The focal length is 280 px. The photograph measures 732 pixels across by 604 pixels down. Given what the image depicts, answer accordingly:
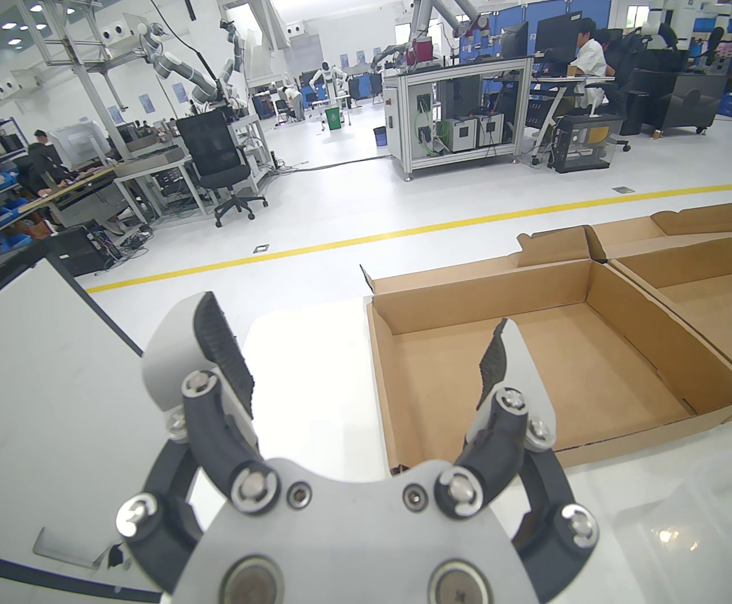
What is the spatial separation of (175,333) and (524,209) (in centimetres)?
252.0

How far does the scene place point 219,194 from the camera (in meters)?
3.28

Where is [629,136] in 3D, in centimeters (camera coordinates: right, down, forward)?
(322.9, -201.1, 292.6)

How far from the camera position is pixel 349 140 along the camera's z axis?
173.90 inches

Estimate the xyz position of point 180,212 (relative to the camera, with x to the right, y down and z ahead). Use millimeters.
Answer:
(-2276, -1206, 3437)

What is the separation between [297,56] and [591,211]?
19.507 feet

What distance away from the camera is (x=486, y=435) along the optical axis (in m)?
0.07

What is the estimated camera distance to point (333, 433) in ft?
1.05

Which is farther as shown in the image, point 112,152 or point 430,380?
point 112,152

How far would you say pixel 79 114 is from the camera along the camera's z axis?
3.44 meters

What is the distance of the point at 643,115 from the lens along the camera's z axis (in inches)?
107.82

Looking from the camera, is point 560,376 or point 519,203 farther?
point 519,203

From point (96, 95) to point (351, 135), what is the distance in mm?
3591

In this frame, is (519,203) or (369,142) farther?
(369,142)

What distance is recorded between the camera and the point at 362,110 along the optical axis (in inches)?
217.61

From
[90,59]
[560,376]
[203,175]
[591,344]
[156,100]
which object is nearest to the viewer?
[560,376]

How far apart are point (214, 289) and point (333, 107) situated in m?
5.38

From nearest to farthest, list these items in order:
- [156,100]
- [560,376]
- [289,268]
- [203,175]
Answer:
1. [560,376]
2. [289,268]
3. [203,175]
4. [156,100]

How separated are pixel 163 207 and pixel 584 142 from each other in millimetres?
4888

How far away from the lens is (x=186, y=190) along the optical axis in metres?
3.58

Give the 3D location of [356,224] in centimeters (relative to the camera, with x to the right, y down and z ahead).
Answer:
(-0.2, -69.6, 233.5)

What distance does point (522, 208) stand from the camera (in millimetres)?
2075

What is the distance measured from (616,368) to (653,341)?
1.95 inches
